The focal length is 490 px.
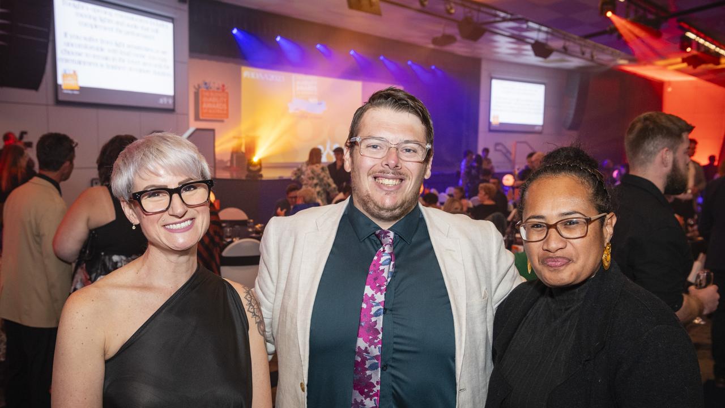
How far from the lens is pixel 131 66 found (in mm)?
7344

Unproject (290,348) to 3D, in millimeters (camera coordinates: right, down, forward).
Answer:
(-239, 477, 1608)

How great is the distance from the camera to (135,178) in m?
1.37

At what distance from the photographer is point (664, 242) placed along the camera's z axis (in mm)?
2195

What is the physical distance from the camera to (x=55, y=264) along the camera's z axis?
3201mm

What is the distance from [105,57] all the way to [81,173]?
176cm

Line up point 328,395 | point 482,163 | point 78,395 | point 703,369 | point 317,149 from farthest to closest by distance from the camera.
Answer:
point 482,163 → point 317,149 → point 703,369 → point 328,395 → point 78,395

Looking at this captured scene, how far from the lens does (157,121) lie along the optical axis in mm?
8016

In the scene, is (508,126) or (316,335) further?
(508,126)

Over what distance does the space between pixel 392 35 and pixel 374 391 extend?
1170 centimetres

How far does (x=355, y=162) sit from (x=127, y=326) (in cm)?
87

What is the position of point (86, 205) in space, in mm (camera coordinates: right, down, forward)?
(-1493, 11, 2631)

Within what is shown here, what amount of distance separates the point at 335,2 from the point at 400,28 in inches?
102

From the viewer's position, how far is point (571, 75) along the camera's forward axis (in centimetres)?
1706

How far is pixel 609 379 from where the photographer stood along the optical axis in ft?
3.94

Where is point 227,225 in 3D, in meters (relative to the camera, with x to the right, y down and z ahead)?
(-1.50, 0.24, 5.38)

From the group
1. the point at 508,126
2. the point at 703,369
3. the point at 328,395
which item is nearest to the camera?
the point at 328,395

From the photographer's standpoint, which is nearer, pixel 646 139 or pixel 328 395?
pixel 328 395

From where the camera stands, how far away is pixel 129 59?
7.29m

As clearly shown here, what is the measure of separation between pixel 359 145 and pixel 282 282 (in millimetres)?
553

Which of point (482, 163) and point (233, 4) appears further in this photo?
point (482, 163)

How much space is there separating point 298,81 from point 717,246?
865 cm

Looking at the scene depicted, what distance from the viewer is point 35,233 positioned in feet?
10.4
